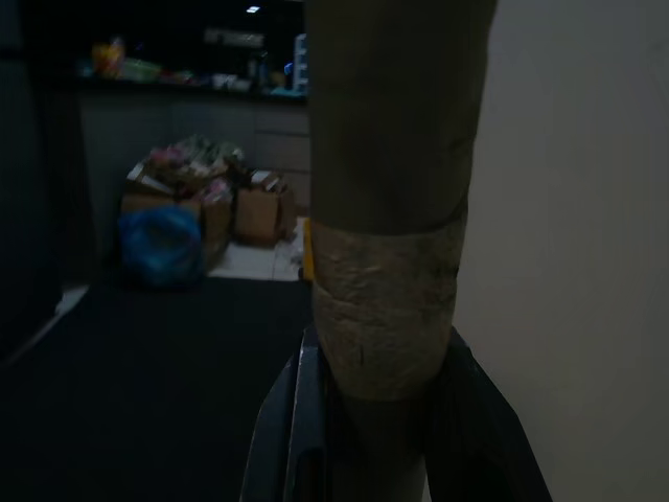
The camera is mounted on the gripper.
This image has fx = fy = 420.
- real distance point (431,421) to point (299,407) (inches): 1
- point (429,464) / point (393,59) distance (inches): 3
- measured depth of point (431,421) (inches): 3
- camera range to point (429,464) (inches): 3
